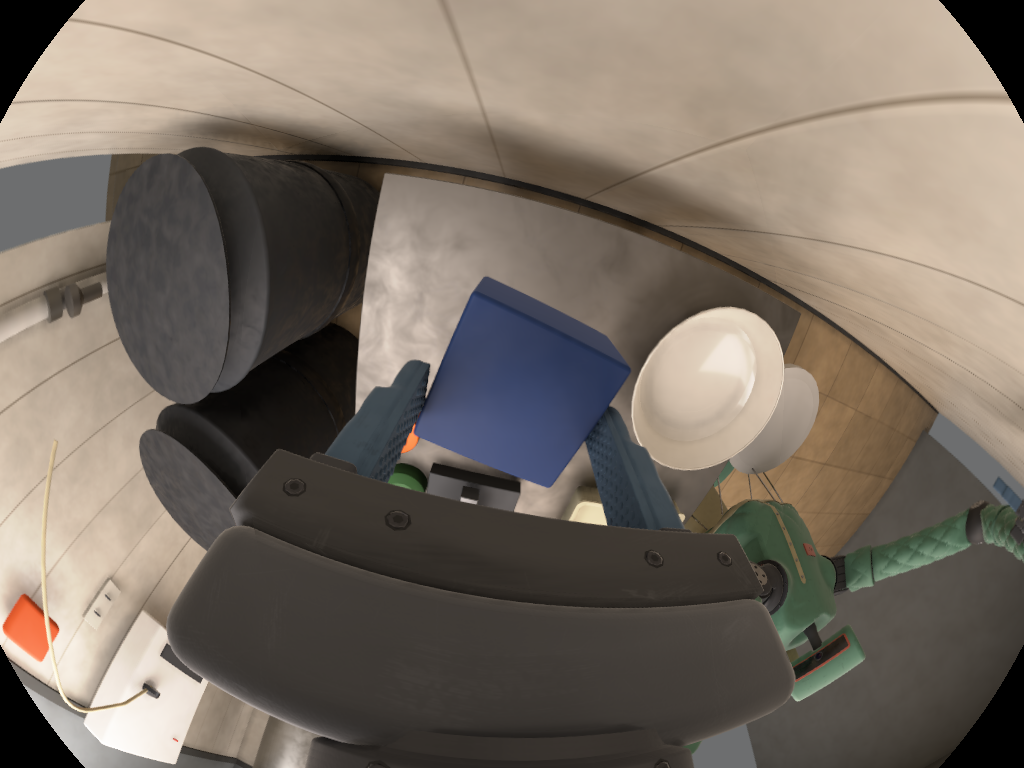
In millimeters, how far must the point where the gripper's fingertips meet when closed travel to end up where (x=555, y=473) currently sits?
39

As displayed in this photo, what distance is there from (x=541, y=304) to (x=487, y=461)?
76 mm

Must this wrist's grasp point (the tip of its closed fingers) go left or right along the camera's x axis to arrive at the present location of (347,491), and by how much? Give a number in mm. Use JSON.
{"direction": "left", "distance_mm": 30}

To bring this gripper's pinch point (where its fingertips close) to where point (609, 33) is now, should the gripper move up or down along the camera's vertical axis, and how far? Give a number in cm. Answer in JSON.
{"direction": "up", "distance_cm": 25.4}

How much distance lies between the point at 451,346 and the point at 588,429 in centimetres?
6.7

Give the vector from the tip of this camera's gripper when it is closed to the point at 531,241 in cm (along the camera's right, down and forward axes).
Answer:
(2.6, -19.6, 27.6)

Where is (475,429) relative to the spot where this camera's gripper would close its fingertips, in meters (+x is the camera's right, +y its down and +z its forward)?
(-0.015, 0.011, -0.007)

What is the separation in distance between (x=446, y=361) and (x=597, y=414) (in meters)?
0.065

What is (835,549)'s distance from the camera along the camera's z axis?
209.4 centimetres

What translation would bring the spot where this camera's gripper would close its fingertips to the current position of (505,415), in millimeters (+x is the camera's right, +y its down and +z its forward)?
(-2, 5, -10)

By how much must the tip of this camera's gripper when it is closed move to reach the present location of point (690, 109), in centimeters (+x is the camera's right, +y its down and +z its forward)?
(16.5, -26.1, 6.5)

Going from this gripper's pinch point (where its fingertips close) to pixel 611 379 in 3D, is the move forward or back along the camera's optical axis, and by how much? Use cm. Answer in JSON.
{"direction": "back", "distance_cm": 1.8}

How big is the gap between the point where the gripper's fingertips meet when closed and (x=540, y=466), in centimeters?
3.2

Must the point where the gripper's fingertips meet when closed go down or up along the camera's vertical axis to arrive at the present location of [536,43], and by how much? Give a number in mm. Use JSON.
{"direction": "up", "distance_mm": 286}

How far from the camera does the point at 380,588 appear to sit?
42 millimetres

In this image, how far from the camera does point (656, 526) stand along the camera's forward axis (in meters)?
0.087

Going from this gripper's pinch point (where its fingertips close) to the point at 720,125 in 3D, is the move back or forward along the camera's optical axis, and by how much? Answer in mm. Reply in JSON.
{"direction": "forward", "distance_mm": 68}

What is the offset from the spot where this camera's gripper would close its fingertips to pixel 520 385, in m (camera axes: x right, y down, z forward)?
(0.004, -0.008, -0.016)

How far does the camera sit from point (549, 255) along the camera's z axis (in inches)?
17.17

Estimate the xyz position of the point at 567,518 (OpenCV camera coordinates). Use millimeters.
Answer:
(102, 247, 599)
